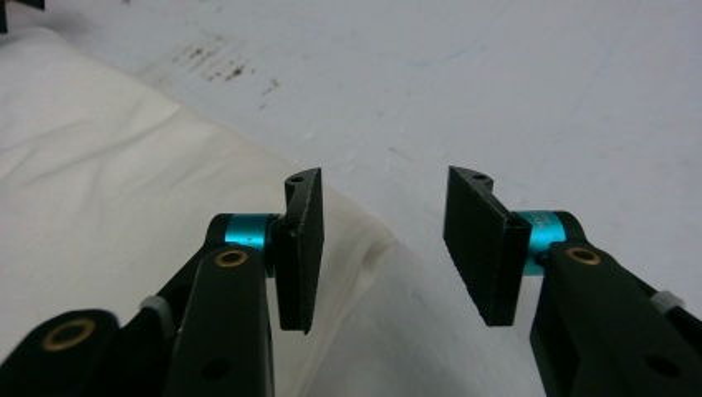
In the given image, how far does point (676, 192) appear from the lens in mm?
149

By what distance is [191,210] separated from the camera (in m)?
0.174

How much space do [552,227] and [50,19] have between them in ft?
1.385

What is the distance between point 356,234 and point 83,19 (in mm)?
329

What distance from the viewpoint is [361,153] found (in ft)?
0.597

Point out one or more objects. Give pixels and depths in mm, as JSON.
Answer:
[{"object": "cloth", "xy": [125, 205], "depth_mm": 181}]

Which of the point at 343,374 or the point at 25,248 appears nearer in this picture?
the point at 343,374

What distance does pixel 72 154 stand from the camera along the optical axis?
208 millimetres

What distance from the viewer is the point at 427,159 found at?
6.88 inches

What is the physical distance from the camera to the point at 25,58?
0.904 feet

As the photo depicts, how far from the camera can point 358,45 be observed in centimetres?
23.6

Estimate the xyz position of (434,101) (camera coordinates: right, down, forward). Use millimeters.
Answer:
(46, -53, 197)

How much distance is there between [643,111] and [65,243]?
28.8cm

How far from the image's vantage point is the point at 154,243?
0.543ft

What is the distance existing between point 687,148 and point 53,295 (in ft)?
0.947

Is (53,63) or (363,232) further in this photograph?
(53,63)

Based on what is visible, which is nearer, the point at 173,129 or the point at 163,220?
the point at 163,220

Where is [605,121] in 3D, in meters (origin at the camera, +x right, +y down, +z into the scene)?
(0.125, -0.037, 0.175)
